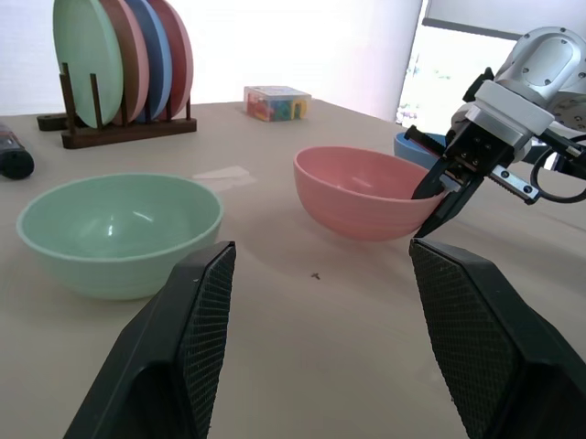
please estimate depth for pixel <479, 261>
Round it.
I'd say 0.08 m.
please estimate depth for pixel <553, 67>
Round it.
I'd say 0.28 m.
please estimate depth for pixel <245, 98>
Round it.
I'd say 0.80 m.
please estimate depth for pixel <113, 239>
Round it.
I'd say 0.31 m.
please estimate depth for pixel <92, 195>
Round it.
I'd say 0.31 m.
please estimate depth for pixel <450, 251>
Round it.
I'd say 0.09 m.
